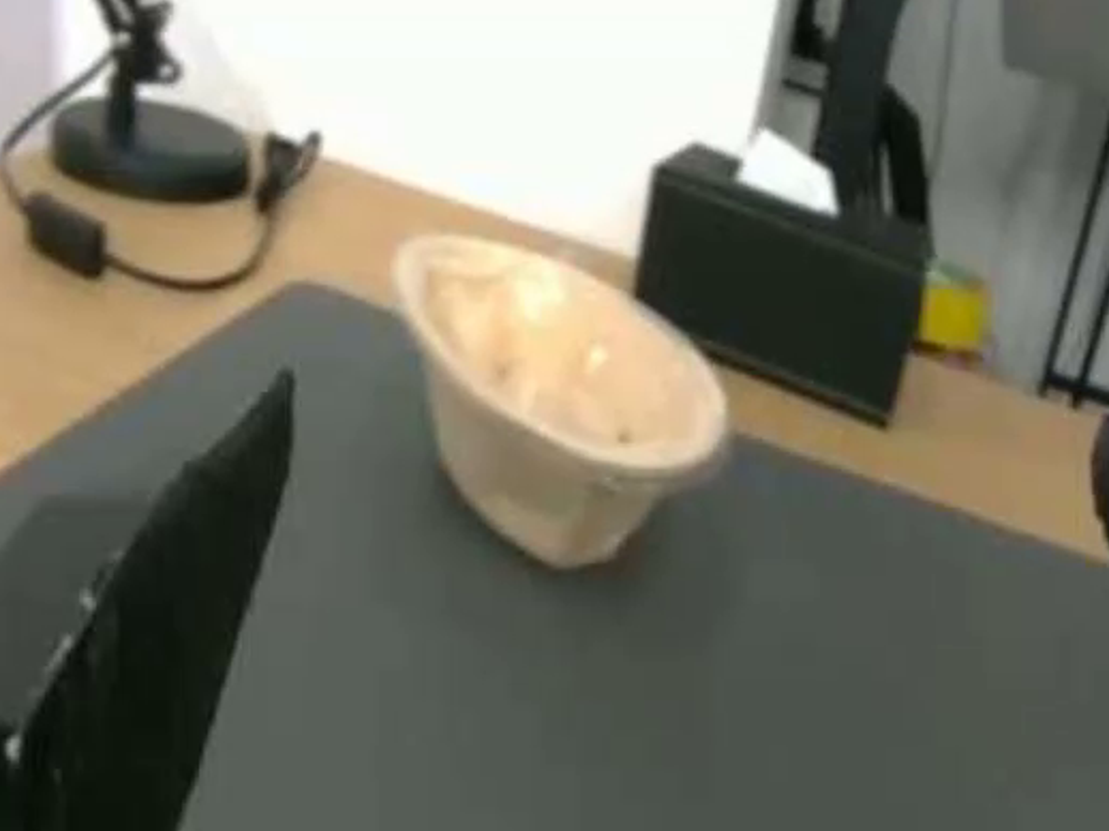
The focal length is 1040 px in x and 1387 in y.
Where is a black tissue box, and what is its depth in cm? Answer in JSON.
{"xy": [793, 296], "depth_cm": 72.6}
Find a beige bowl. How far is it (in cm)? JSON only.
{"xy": [579, 461], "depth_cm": 41.9}
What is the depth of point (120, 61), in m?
0.773
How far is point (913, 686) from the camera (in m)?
0.475
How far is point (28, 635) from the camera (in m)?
0.087
